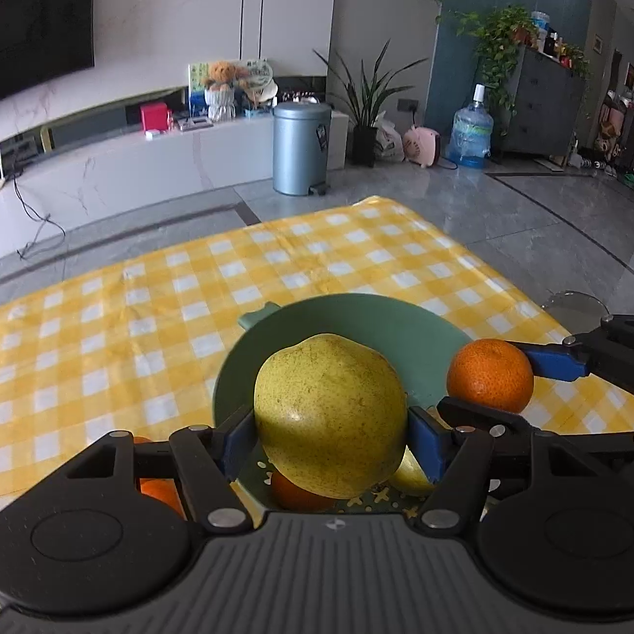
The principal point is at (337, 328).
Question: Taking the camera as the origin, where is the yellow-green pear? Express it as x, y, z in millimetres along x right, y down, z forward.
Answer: [-1, 28, 118]

